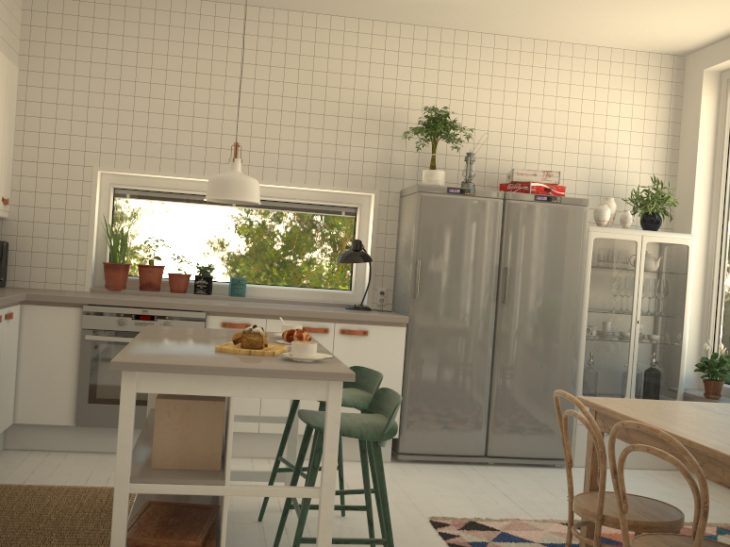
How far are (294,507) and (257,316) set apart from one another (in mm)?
2097

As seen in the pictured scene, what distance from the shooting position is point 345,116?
567 cm

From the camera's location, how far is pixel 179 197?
567 centimetres

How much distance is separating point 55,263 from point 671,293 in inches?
160

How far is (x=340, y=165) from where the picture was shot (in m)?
5.68

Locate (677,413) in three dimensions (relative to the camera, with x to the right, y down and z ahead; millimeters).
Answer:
(1158, 519, 3123)

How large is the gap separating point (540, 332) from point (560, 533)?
1.63 meters

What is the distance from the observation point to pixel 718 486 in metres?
5.30

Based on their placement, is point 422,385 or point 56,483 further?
point 422,385

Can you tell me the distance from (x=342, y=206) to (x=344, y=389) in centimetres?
227

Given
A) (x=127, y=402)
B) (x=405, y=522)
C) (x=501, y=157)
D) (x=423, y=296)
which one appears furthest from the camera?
(x=501, y=157)

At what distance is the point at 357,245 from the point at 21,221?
2.17 m

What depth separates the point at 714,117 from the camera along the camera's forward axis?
232 inches

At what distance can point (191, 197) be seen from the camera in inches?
224

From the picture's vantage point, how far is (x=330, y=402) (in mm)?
2808

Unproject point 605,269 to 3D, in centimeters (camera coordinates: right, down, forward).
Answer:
(158, -3, 554)

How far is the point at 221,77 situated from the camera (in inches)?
218

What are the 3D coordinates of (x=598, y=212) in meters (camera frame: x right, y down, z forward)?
(1.53, -0.40, 5.54)

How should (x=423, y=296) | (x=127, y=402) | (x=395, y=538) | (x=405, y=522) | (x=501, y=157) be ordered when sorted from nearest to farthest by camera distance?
(x=127, y=402) → (x=395, y=538) → (x=405, y=522) → (x=423, y=296) → (x=501, y=157)

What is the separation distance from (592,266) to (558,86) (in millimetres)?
1344

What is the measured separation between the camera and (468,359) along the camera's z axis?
5319 millimetres

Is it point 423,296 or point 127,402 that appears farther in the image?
point 423,296
